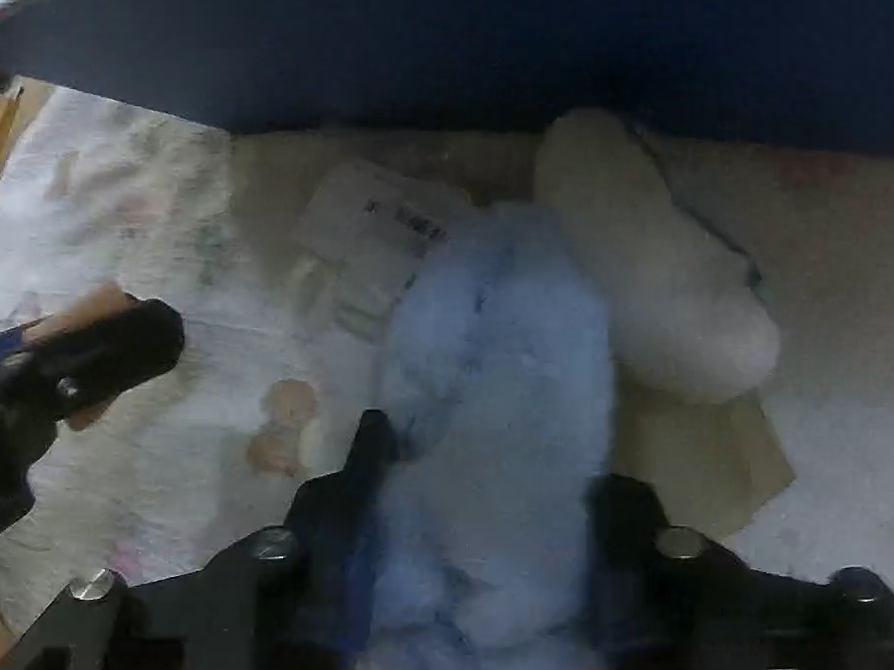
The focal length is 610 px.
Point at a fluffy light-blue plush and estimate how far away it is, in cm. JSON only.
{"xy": [494, 387], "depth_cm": 9.1}
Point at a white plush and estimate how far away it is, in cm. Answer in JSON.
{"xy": [692, 334], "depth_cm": 9.5}
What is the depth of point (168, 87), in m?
0.136
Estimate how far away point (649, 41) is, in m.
0.079
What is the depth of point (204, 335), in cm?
17.1
